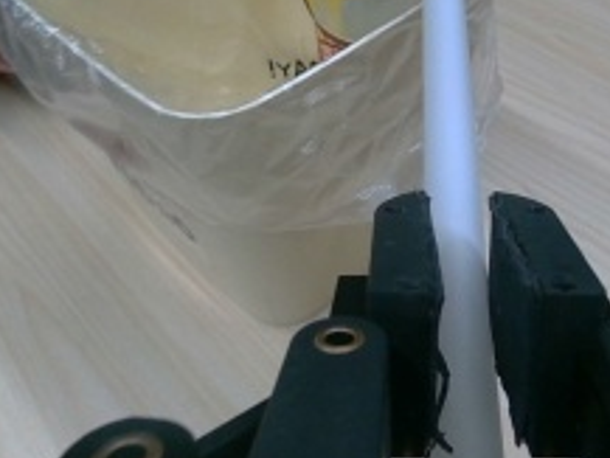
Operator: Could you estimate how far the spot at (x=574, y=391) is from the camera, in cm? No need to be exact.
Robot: The spot at (x=574, y=391) sits about 7 cm away.
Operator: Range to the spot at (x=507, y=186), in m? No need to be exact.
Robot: Roughly 0.33 m.
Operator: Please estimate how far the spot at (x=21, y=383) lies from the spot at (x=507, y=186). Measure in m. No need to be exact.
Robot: The distance is about 0.26 m.
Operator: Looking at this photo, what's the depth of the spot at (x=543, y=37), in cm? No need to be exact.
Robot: The depth is 41 cm.
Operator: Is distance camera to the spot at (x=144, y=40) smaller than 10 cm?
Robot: no
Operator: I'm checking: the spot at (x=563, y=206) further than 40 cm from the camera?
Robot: no
